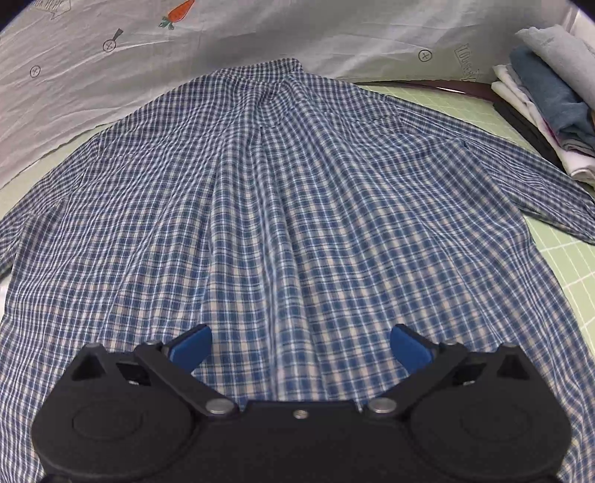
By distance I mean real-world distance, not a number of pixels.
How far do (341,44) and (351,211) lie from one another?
14.98 inches

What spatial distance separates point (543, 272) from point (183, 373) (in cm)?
27.2

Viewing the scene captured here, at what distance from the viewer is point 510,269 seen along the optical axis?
0.605 ft

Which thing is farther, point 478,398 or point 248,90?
point 248,90

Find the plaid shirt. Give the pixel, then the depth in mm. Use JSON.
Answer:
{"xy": [282, 208], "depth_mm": 212}

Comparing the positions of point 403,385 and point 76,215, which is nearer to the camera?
point 403,385

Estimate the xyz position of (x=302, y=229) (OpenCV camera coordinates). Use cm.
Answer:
(-0.2, -2.1, 20.6)

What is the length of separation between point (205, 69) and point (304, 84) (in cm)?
20.2

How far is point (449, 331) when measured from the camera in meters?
0.16

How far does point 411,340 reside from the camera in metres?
0.10

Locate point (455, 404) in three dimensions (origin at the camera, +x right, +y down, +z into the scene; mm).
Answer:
(34, 34, 50)

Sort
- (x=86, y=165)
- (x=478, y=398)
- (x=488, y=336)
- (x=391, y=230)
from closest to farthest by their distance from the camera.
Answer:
(x=478, y=398)
(x=488, y=336)
(x=391, y=230)
(x=86, y=165)

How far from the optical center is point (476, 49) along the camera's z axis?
0.36 meters

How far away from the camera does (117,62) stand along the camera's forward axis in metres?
0.31

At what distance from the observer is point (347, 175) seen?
223 mm

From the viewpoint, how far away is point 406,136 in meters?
0.28

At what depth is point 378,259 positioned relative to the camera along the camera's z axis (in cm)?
19.1

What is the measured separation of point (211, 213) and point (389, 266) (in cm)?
14.0
